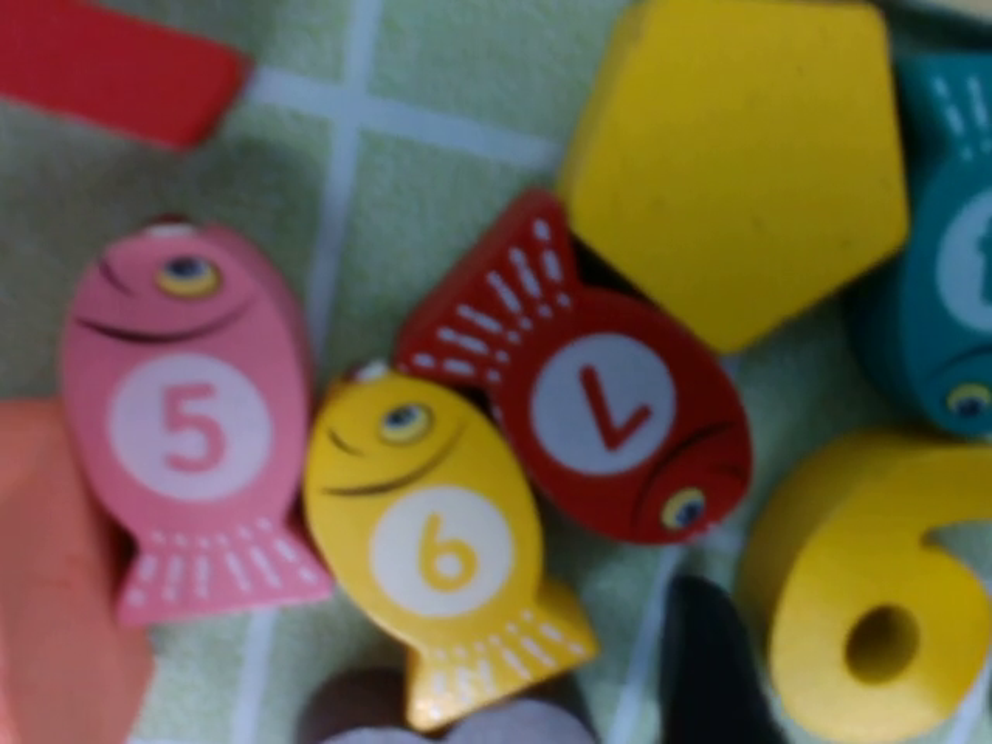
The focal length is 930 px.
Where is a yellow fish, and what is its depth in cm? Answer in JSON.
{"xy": [434, 544], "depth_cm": 10.1}
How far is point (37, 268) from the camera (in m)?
0.099
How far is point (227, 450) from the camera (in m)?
0.095
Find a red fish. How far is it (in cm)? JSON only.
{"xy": [597, 397], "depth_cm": 10.0}
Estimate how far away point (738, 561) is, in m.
0.121
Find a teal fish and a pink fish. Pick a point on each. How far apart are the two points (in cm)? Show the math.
Teal fish: pixel (946, 264), depth ≈ 10.2 cm
Pink fish: pixel (186, 420), depth ≈ 9.3 cm
Offset in the image plane ≈ 8.1 cm
Depth offset = 10.2 − 9.3 = 0.9 cm
Total distance = √(offset in the image plane² + depth offset²) = √(8.1² + 0.9²) = 8.1 cm
